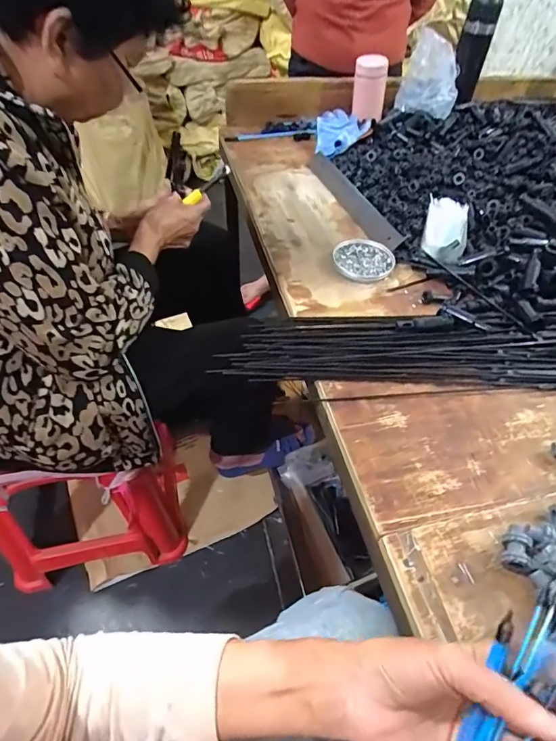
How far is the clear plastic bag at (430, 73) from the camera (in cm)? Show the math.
Edges: (429, 27), (402, 112)
Actual size ≈ 19.3 cm
Size in pixels = √((429 − 402)² + (112 − 27)²) = 89 px
Focal length ≈ 450 px
Depth = focal length × actual size / size in pixels = 450 × 19.3 / 89 = 97.6 cm
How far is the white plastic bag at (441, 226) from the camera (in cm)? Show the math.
Edges: (451, 198), (439, 262)
Actual size ≈ 10.3 cm
Size in pixels = √((451 − 439)² + (262 − 198)²) = 65 px
Depth = focal length × actual size / size in pixels = 450 × 10.3 / 65 = 71.3 cm
